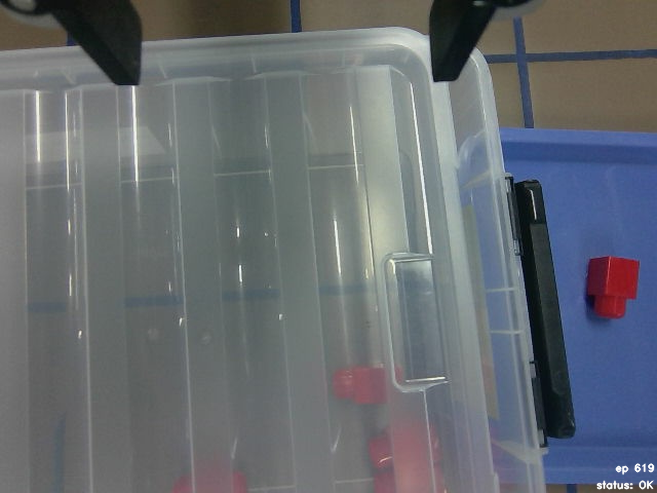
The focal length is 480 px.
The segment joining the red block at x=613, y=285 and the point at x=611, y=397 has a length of 11 cm.
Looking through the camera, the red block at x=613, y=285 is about 45 cm away.
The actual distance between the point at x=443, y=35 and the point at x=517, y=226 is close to 22 cm.
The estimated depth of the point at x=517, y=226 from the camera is 32 cm.
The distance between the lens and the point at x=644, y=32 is 52 cm.
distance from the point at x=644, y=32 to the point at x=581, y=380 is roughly 38 cm
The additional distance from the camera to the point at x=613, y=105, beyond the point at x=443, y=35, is 37 cm.
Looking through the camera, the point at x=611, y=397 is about 47 cm away.
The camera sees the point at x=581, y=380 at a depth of 47 cm.
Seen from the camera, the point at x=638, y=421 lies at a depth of 46 cm.
